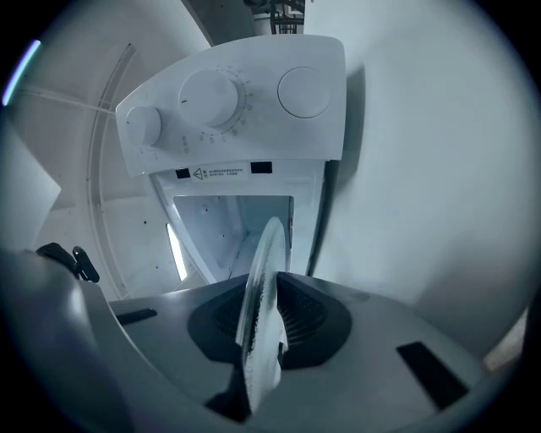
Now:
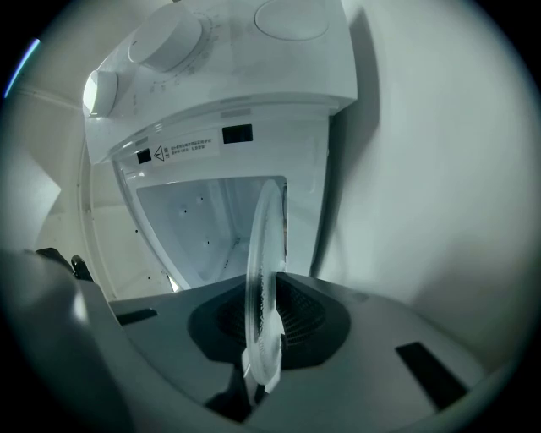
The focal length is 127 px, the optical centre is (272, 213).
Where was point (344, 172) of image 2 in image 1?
[335, 192]
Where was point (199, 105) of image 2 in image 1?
[242, 159]
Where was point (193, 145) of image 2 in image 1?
[228, 172]
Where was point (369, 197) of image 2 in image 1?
[347, 215]
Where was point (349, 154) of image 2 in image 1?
[339, 180]
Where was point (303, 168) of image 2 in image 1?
[305, 191]
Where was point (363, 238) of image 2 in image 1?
[342, 240]
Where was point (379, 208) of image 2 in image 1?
[351, 223]
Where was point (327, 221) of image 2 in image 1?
[323, 224]
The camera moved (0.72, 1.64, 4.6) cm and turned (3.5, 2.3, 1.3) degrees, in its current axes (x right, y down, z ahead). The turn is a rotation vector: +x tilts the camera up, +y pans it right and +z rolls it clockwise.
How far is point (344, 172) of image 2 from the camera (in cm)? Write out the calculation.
Same point in image 1: (335, 192)
Lens distortion: too large to triangulate
Depth by eye ≈ 9.4 cm
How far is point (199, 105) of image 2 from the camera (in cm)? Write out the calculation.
Same point in image 1: (242, 159)
Lens distortion: too large to triangulate
Depth by eye ≈ 4.4 cm
